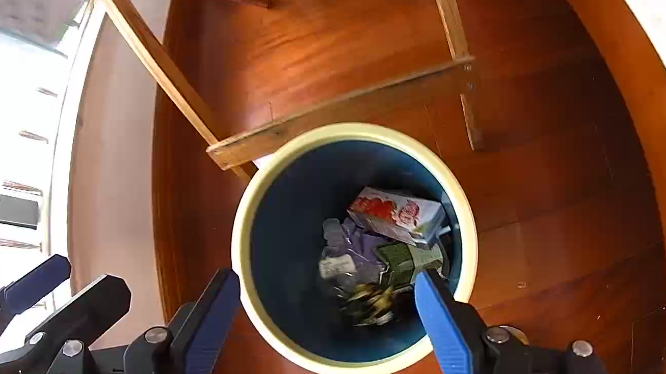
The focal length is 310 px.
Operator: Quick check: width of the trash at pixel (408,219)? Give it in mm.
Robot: 60
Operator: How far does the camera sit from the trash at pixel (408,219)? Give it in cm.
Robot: 38.2
